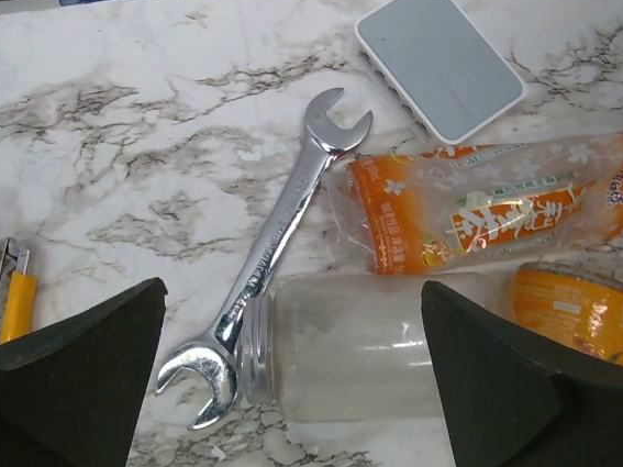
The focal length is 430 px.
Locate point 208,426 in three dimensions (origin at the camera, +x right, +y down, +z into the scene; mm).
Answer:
(-60, 112, 248)

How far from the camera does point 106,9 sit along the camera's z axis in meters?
0.297

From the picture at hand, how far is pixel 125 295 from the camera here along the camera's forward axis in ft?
0.414

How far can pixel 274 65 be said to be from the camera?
0.292 metres

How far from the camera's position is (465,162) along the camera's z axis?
24.7 centimetres

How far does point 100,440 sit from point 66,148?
0.754 ft

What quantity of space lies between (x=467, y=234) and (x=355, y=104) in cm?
11.8

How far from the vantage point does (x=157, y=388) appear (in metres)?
0.249

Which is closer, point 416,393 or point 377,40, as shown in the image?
point 416,393

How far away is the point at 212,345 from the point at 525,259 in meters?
0.185

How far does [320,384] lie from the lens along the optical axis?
0.205 m

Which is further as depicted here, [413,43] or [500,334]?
[413,43]

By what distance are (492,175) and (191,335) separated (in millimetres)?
196

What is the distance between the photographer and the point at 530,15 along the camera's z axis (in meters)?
0.305

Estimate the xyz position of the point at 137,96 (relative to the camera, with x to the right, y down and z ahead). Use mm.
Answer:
(-115, -91, 285)

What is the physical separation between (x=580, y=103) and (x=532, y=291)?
15.8 centimetres

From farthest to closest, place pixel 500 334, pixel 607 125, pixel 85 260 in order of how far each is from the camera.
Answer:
1. pixel 607 125
2. pixel 85 260
3. pixel 500 334

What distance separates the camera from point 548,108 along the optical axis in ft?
0.953

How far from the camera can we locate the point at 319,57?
29.3 cm

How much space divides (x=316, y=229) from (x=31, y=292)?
0.174 metres

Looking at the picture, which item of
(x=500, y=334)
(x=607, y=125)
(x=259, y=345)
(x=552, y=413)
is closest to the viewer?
(x=552, y=413)

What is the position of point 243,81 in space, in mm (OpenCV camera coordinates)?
(-46, -102, 289)

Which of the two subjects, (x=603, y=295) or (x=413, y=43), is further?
(x=413, y=43)
